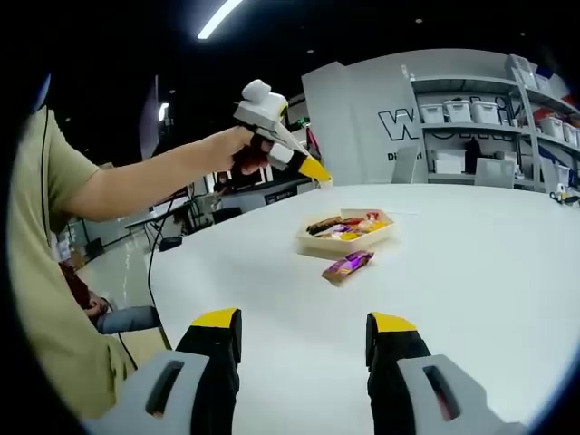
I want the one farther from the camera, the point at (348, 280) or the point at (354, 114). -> the point at (354, 114)
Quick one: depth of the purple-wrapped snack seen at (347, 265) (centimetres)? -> approx. 26.0 centimeters
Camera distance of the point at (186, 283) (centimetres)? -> approx. 31.4 centimeters
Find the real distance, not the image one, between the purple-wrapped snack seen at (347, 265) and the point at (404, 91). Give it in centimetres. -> approx. 284.8 centimeters
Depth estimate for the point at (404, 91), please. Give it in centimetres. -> approx. 186.4 centimeters
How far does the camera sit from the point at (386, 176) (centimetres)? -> approx. 249.3 centimeters
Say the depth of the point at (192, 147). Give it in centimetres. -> approx. 25.2 centimeters
